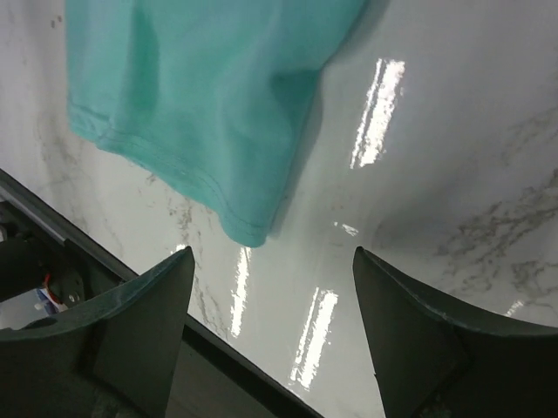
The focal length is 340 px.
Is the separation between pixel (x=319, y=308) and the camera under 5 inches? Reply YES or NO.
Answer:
NO
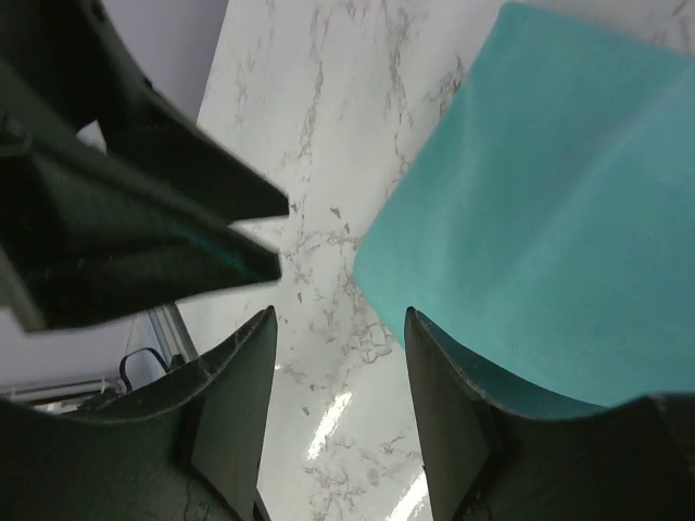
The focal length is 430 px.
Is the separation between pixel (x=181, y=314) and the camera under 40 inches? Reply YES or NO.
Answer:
YES
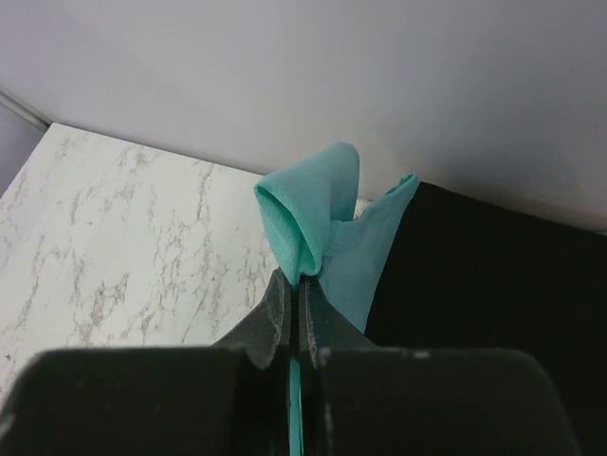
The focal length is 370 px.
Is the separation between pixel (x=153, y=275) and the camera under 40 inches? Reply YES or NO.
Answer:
YES
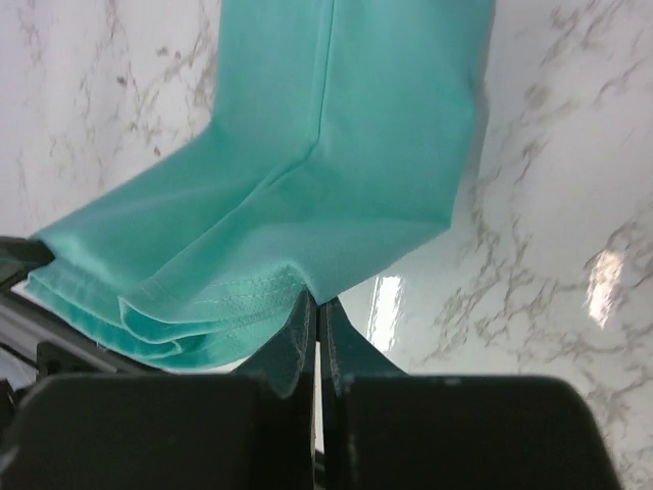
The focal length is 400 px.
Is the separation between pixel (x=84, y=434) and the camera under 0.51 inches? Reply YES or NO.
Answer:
NO
